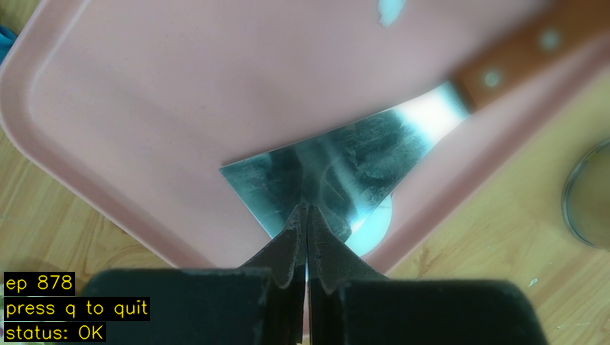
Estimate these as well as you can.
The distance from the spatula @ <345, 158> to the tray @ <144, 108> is 111 millimeters.
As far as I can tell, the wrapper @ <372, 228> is 179 millimeters from the camera.
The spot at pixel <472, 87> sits 149 millimeters from the camera.
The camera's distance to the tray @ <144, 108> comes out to 166 millimeters.
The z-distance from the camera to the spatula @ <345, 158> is 167 millimeters.
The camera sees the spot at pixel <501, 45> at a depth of 149 millimeters.
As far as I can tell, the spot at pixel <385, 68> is 161 millimeters from the camera.
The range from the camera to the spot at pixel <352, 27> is 156 millimeters.
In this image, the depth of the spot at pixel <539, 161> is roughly 175 millimeters.
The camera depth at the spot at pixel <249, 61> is 160 millimeters.
